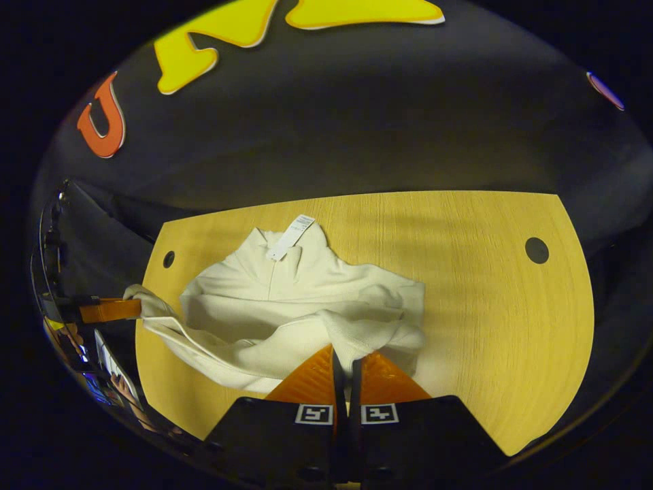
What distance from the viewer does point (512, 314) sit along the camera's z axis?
23.1cm

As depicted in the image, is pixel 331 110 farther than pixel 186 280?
No

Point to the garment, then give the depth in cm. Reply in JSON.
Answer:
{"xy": [293, 299], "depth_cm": 34.5}

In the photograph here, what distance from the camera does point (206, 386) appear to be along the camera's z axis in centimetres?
29.6

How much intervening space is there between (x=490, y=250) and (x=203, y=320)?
22.10 inches

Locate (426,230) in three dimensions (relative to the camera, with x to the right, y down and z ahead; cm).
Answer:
(17.2, -3.0, 34.8)

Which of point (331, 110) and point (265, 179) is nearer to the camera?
point (331, 110)

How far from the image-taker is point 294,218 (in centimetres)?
44.3

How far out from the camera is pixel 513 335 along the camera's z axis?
21.3cm

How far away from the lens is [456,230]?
1.087 feet

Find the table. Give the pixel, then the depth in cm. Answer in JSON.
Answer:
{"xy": [490, 306], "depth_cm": 25.2}

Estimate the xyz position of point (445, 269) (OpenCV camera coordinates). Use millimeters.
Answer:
(188, 43, 305)

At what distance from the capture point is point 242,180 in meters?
0.407

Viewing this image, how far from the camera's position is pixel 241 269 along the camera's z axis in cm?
40.5

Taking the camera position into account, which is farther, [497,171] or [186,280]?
[186,280]

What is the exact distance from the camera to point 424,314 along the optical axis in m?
0.281

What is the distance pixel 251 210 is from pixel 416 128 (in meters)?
0.405

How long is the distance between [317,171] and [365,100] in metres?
0.177

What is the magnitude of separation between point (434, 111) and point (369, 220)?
24.3cm
